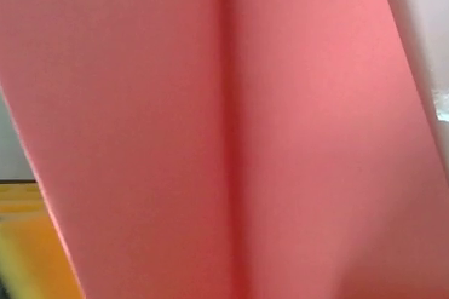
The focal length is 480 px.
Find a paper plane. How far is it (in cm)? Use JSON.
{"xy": [207, 120], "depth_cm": 10.3}
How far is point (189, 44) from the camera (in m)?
0.10
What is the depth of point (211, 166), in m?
0.10
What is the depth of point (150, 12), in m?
0.09
